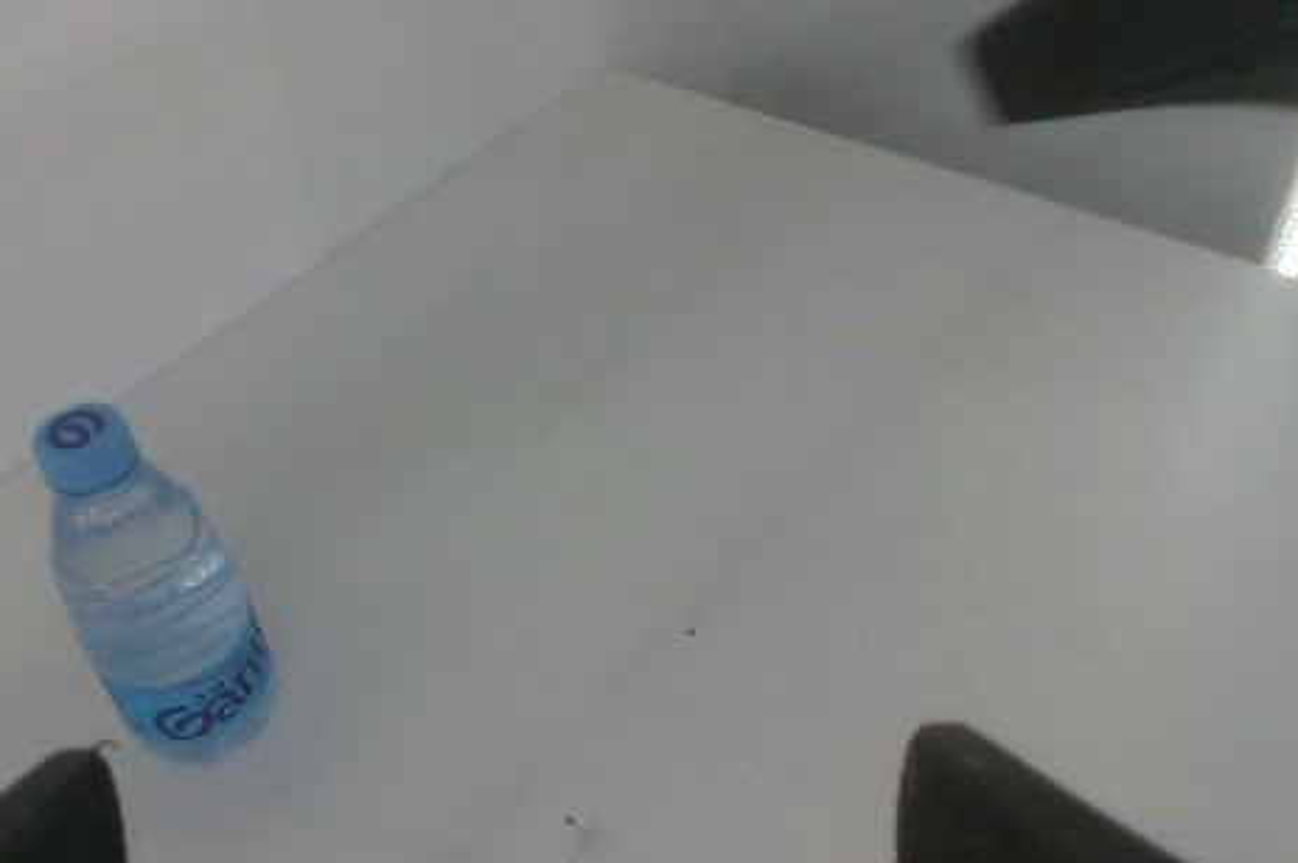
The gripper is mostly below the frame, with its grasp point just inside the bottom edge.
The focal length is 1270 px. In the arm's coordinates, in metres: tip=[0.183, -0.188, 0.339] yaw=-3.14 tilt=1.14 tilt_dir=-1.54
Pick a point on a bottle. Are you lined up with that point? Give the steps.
Bottle: pixel (155, 601)
Where the gripper would land if it went straight down: below the image
Error right in the image ≈ -0.132 m
Error up in the image ≈ 0.224 m
Image right, in the arm's axes = (cos(yaw), sin(yaw)) = (cos(-3.14), sin(-3.14)) = (-1.000, -0.002)
Image up, in the arm's axes = (-sin(yaw), cos(yaw)) = (0.002, -1.000)
Move = error right × image right + error up × image up = -0.132 × (-1.000, -0.002) + 0.224 × (0.002, -1.000) = (0.132, -0.224) m
Goal = tip + move = (0.183, -0.188) + (0.132, -0.224) = (0.315, -0.412) m
Distance to move = √(0.132² + (-0.224)²) = 0.260 m
Lined up (within 0.02 m)? 0.260 ≥ 0.02, so no
